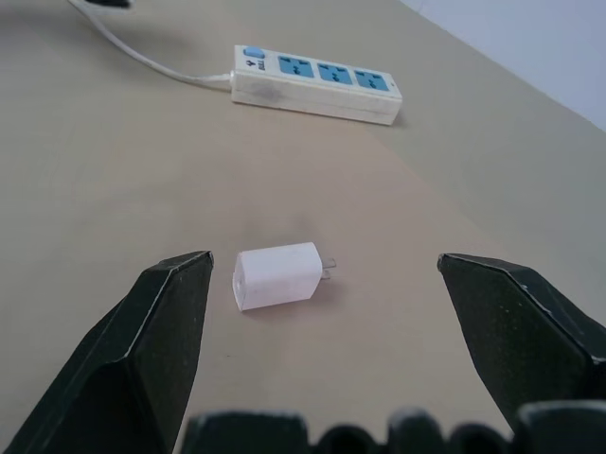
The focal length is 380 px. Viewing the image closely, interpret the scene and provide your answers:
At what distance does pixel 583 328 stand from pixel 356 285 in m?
0.192

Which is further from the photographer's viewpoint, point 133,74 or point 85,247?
point 133,74

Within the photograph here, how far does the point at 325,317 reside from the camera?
23.0 centimetres

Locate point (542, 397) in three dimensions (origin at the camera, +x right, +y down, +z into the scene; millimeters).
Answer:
(44, 31, 66)

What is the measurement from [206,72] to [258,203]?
0.182 meters

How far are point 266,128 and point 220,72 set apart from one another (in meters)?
0.092

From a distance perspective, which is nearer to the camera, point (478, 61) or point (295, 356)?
point (295, 356)

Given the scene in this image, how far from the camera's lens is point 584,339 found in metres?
0.059

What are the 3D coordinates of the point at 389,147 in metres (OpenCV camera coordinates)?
(0.095, -0.082, 0.386)

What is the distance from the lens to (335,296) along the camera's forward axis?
0.242 metres

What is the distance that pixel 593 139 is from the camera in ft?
1.793

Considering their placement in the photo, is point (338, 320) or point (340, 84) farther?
point (340, 84)

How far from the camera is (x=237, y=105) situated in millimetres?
364

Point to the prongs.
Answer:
(327, 272)

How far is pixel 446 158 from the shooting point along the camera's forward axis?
1.309ft

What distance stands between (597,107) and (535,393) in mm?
676

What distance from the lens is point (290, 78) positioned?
0.348 meters

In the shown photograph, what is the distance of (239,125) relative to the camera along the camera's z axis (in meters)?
0.346
